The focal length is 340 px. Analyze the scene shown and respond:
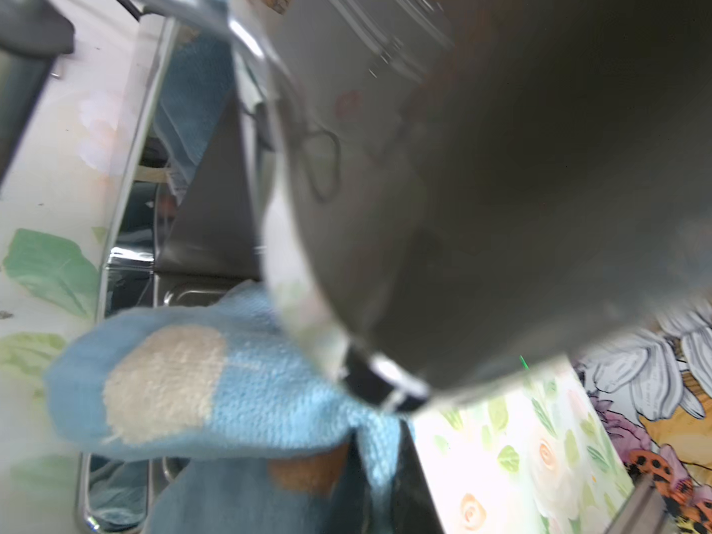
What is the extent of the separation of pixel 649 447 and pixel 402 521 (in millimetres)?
663

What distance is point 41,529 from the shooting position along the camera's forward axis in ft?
0.480

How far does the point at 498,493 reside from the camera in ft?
0.981

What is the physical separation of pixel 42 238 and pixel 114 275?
0.122 ft

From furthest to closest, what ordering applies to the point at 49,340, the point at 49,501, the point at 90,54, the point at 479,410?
the point at 479,410 → the point at 90,54 → the point at 49,340 → the point at 49,501

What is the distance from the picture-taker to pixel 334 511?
68mm

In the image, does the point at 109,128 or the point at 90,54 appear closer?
the point at 109,128

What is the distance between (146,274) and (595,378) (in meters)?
0.671

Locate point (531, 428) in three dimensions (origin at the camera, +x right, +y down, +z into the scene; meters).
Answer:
(0.202, 0.172, 0.377)

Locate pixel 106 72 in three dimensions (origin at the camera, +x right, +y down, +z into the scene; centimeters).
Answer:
(-19.1, -14.2, 27.3)

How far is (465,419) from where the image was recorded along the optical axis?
319mm

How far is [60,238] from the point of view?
0.652 feet

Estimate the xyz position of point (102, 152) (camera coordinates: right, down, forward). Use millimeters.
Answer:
(-167, -72, 238)

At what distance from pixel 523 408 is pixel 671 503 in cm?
33.6

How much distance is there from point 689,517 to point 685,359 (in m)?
0.208

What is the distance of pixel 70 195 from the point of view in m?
0.213

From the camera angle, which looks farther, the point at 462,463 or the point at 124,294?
the point at 462,463

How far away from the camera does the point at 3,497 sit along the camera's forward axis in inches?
5.73

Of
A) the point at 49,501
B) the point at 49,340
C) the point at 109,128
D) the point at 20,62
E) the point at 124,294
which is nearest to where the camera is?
the point at 20,62

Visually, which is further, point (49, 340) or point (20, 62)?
point (49, 340)

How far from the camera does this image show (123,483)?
165mm

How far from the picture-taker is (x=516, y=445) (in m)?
0.347

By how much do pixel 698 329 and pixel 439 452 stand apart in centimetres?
47.8
